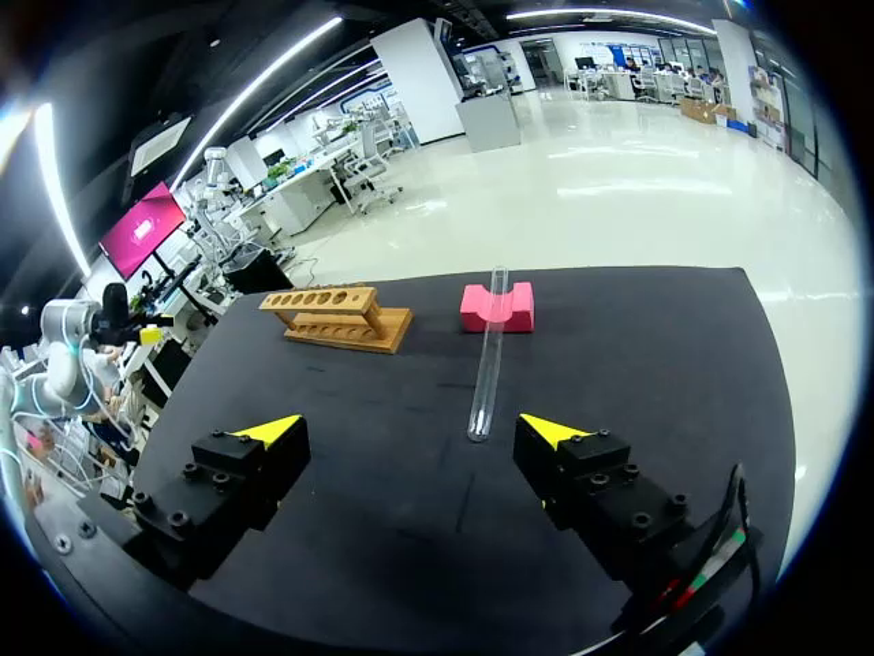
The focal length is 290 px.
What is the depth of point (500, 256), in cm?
172.4
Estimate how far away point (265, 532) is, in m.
0.237
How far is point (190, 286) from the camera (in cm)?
171.8
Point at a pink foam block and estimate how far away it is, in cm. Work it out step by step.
Pixel: (516, 317)
Endpoints: (460, 306), (533, 306)
Span in the image = 533 − 460 = 73 px
Physical span ≈ 8.1 cm
Depth = focal length × physical span / span in the image = 290 × 8.1 / 73 = 32.2 cm
